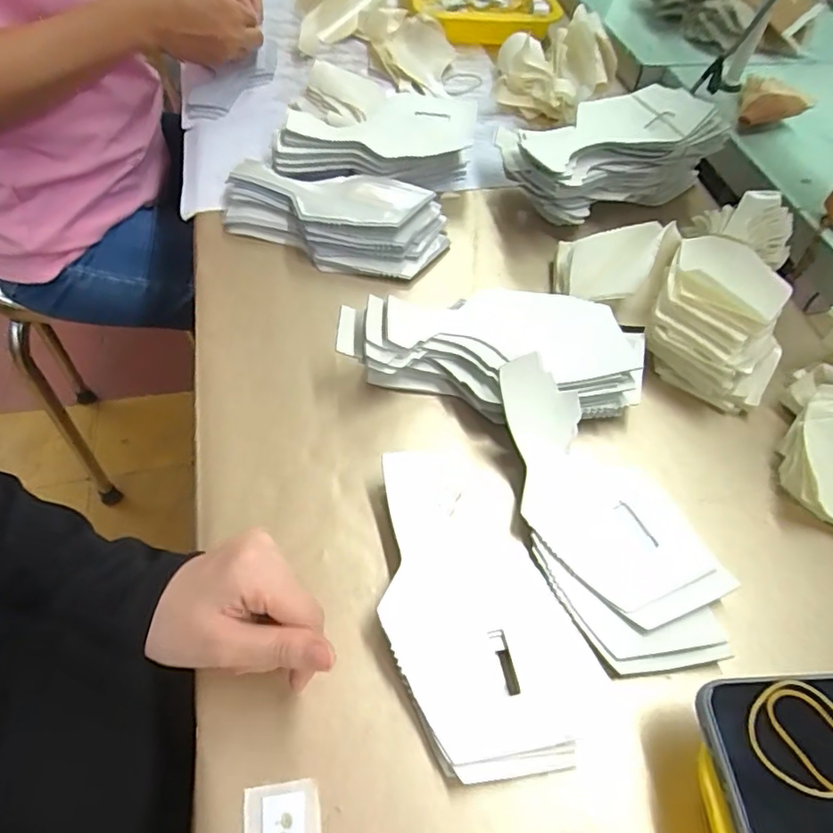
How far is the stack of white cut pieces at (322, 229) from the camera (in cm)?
52.4
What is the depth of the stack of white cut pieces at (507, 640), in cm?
34.3
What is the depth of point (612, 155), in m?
0.515
